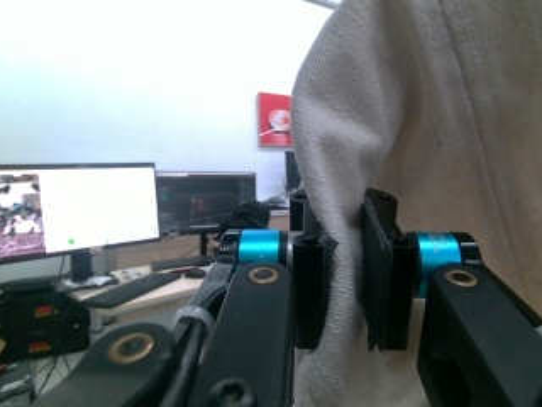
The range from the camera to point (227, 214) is 2.04 m.
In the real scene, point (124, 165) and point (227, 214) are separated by 0.59 m, point to point.
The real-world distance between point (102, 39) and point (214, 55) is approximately 0.89 m.
